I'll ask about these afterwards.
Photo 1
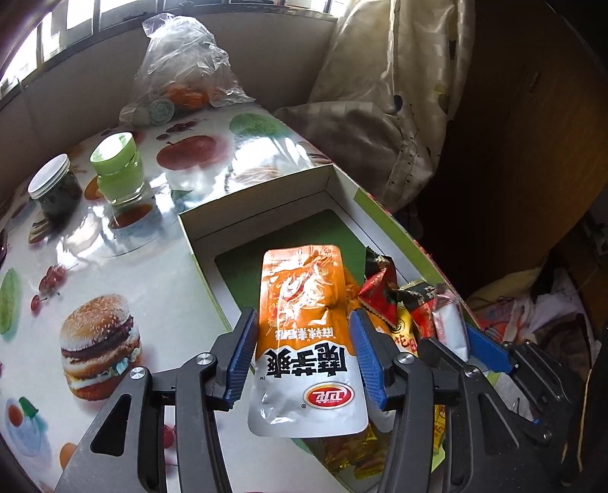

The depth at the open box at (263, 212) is 8 inches.
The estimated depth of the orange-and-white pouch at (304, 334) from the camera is 4 inches.
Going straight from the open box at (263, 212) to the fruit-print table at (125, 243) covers 5 inches.
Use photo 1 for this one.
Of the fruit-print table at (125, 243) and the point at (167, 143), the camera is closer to the fruit-print table at (125, 243).
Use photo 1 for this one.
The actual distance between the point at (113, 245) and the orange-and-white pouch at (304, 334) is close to 8 inches.
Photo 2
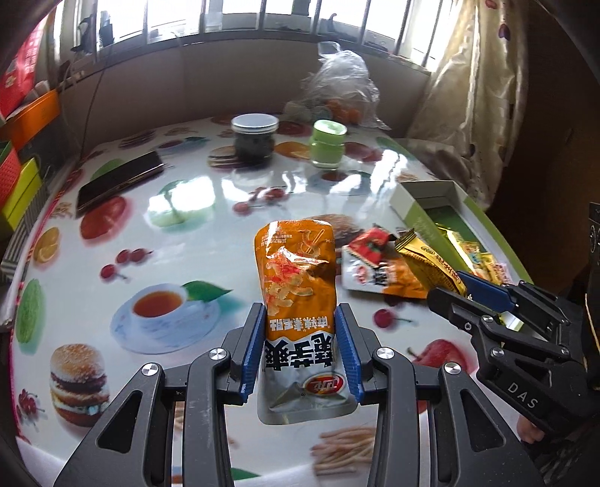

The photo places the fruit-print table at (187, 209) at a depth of 10 inches.
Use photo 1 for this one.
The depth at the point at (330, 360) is 4 inches.
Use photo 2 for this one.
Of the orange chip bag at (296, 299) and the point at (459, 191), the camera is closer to the orange chip bag at (296, 299).
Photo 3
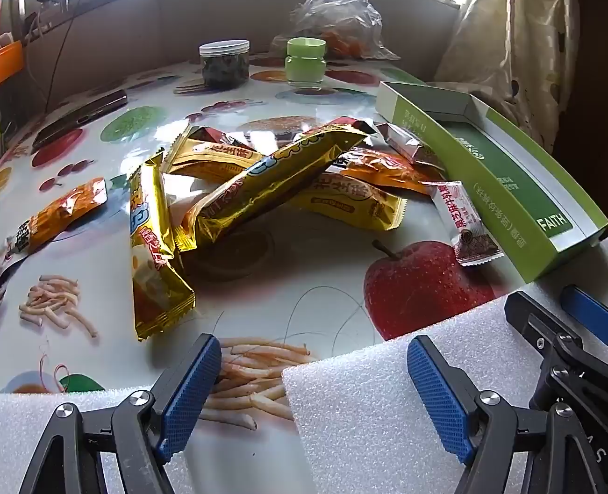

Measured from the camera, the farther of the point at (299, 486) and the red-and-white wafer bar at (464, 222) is the red-and-white wafer bar at (464, 222).
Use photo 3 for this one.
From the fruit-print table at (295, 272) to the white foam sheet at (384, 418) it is 3 inches.
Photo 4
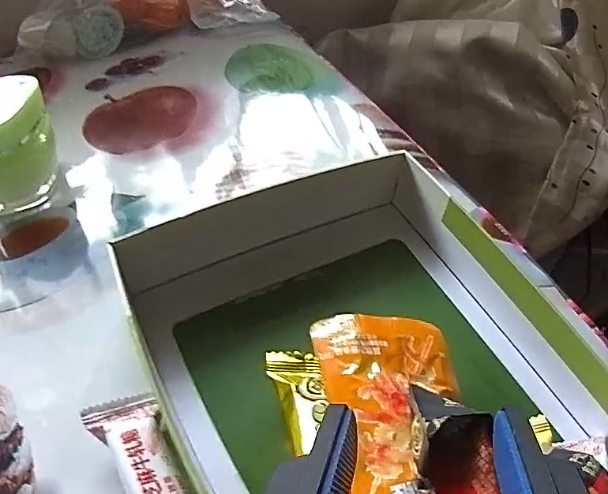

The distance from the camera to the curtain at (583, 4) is 16 inches.
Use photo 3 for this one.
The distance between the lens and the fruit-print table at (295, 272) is 6 inches.
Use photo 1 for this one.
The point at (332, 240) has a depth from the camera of 8 inches.
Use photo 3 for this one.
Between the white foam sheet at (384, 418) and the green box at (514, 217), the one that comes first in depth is the white foam sheet.
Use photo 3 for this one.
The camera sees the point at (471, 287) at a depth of 6 inches.
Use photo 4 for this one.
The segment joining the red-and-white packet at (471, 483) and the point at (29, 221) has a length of 10 inches.
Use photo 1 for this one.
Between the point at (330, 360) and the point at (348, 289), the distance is 2 inches.
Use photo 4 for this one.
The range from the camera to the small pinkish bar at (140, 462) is 6 inches.
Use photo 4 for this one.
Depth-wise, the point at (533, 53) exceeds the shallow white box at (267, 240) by 10 inches.
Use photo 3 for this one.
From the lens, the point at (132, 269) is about 5 inches away.
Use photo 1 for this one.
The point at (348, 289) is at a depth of 6 inches.
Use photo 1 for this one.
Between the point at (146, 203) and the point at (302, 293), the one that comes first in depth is the point at (302, 293).
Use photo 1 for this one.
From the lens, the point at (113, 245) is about 7 inches away.
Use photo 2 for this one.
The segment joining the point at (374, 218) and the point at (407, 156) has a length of 10 inches.
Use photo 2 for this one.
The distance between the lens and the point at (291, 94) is 19 inches.
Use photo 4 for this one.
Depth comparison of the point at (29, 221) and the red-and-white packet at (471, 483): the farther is the point at (29, 221).
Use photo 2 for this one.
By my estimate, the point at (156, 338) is 6 inches from the camera.
